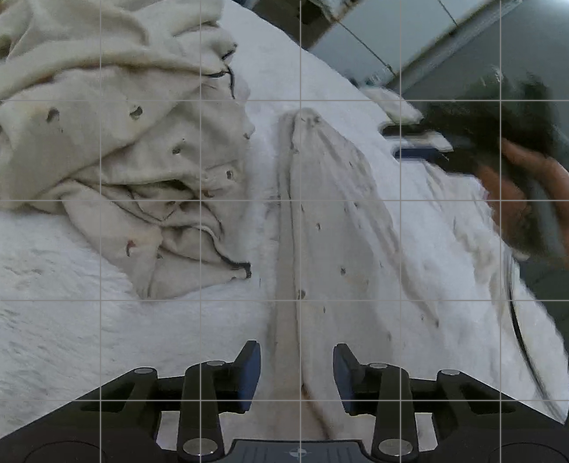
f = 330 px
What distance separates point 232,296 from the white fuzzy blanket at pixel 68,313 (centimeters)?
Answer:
10.6
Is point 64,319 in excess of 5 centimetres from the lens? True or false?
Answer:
True
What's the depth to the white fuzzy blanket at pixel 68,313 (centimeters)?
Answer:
12.8
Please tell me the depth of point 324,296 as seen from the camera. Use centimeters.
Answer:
25.7
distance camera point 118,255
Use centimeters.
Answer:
16.0
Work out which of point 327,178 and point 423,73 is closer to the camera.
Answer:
point 327,178
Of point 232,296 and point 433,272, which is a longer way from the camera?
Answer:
point 433,272
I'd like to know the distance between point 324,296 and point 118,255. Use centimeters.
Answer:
16.1
